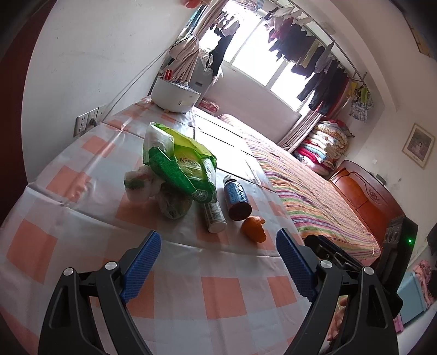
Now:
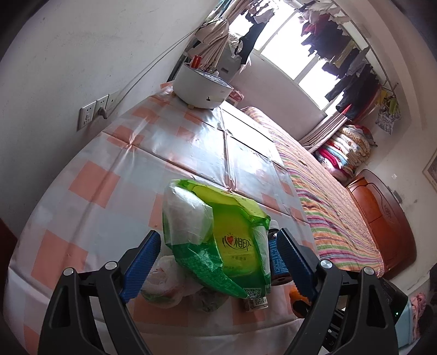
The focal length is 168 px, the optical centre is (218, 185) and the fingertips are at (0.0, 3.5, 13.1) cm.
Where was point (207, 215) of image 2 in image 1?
[167, 137]
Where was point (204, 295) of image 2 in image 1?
[168, 197]
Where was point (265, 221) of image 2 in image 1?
[211, 158]
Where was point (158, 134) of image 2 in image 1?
[141, 125]
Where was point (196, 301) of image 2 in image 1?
[162, 203]
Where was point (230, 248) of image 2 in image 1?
[184, 163]
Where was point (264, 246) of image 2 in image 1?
[210, 169]
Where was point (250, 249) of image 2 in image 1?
[198, 167]
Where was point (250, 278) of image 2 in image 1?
[198, 183]
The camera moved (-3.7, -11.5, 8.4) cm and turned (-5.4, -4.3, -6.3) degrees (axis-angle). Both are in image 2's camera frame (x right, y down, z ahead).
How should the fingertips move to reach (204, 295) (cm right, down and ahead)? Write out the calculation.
Match in image 1: (168, 197)
Lens distortion: too large to triangulate
Depth by eye ≈ 13.2 cm
Right of the camera ≈ -1.3 cm
Down from the camera ≈ 10.3 cm
From the fingertips = (right, down, depth) − fingertips = (-1.3, 10.3, 13.2) − (0.0, 3.5, 13.1) = (-1.3, 6.8, 0.1) cm
Is that point where the fingertips would close? no
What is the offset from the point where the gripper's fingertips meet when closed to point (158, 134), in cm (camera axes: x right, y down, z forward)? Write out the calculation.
Match in image 1: (141, 125)
Lens distortion: too large to triangulate
Depth by eye ≈ 30.9 cm
Right of the camera ≈ -12.0 cm
Down from the camera ≈ -10.2 cm
From the fingertips = (right, down, depth) − fingertips = (-12.0, -10.2, 30.9) − (0.0, 3.5, 13.1) = (-12.0, -13.7, 17.8) cm
Is that point where the fingertips would close? no
